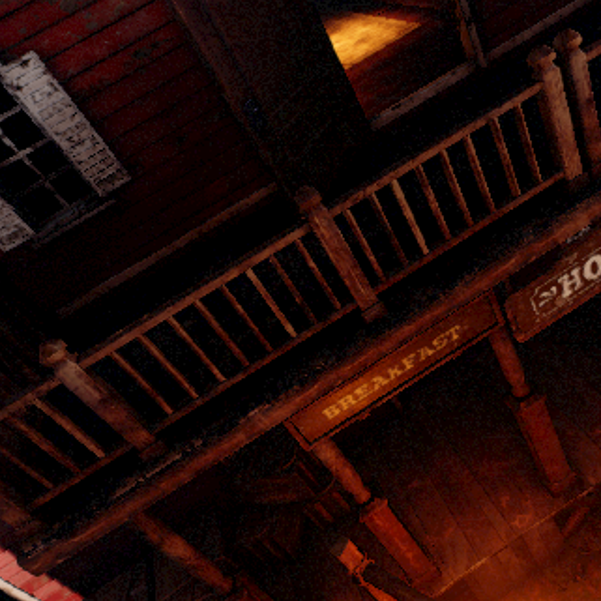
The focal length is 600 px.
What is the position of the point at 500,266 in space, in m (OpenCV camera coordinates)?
(1.56, -0.26, 4.44)

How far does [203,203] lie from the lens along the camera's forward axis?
7097mm

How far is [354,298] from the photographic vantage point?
14.5ft

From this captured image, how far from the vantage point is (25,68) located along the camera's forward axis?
615cm

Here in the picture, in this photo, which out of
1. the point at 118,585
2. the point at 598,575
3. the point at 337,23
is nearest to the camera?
the point at 598,575

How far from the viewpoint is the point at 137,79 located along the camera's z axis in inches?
253

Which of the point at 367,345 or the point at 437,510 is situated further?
the point at 437,510

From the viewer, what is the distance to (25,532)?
457 cm

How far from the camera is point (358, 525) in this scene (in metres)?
7.91

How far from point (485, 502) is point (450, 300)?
3.88 m

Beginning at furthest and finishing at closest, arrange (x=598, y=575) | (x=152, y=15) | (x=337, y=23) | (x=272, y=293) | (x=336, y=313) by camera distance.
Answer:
(x=337, y=23) > (x=598, y=575) > (x=152, y=15) > (x=272, y=293) > (x=336, y=313)

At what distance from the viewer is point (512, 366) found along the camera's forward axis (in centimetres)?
567

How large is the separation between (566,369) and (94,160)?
643 cm

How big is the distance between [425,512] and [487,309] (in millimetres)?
3906

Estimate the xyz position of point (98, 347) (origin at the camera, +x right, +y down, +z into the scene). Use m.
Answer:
(-1.27, 0.32, 4.18)

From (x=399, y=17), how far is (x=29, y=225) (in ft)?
23.8

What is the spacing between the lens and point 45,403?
4260 millimetres

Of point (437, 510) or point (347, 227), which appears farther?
point (437, 510)

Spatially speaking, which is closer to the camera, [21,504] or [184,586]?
[21,504]

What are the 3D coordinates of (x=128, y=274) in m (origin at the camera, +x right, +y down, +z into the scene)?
(-1.87, -0.27, 7.26)

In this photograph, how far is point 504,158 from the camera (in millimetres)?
4232

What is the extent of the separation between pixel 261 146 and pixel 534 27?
153 inches

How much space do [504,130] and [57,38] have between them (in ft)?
14.0
